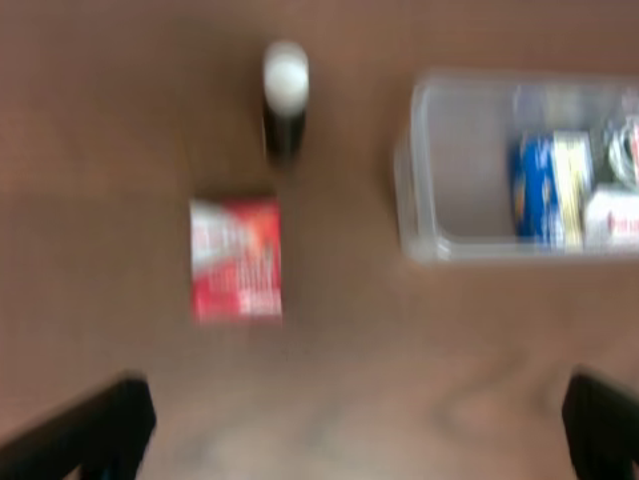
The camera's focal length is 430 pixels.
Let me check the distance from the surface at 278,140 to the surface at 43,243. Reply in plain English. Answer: Somewhere around 20.6 cm.
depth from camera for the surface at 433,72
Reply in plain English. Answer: Approximately 42.5 cm.
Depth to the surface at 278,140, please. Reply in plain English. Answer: Maybe 34.8 cm.
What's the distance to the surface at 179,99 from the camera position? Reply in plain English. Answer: That's 39.2 cm.
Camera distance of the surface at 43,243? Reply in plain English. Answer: It's roughly 35.9 cm from the lens.
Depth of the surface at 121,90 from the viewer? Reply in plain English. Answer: Roughly 38.8 cm from the viewpoint.
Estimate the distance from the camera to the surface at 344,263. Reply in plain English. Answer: Maybe 38.1 cm.
